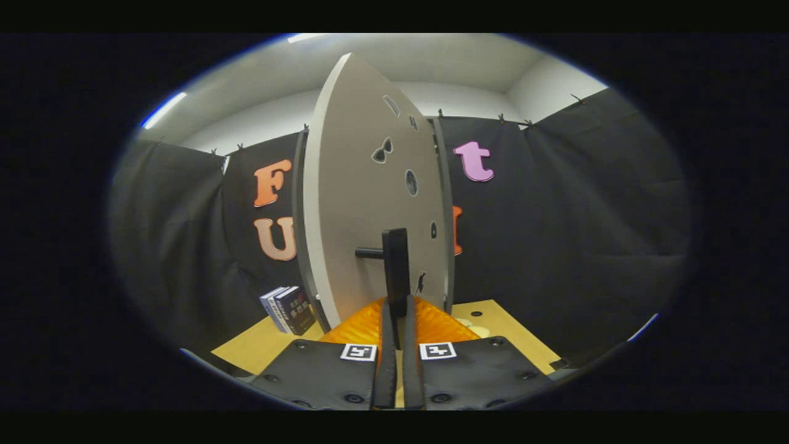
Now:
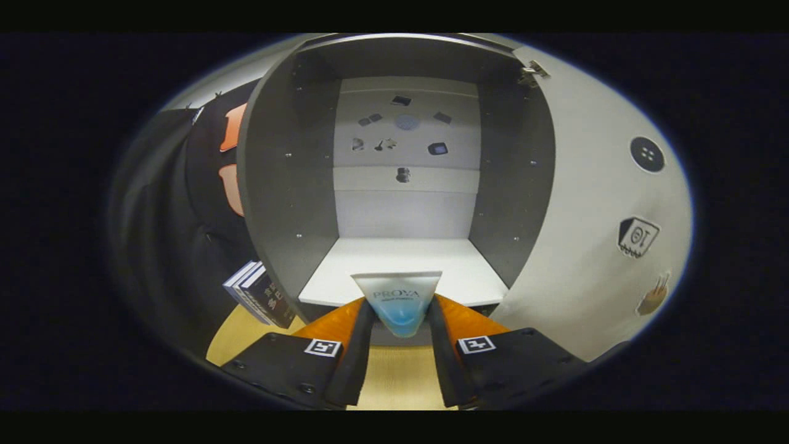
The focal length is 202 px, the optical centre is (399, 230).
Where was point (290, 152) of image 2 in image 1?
hidden
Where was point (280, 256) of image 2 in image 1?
[308, 270]
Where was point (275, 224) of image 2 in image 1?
[307, 252]
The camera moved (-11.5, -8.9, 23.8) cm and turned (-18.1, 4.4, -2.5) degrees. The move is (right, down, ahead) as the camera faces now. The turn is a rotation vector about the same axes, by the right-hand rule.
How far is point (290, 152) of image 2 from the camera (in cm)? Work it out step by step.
Same point in image 1: hidden, so can't triangulate
Depth ≈ 25.9 cm
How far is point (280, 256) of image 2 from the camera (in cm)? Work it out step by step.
Same point in image 1: (308, 270)
Lens distortion: too large to triangulate
Depth ≈ 25.7 cm
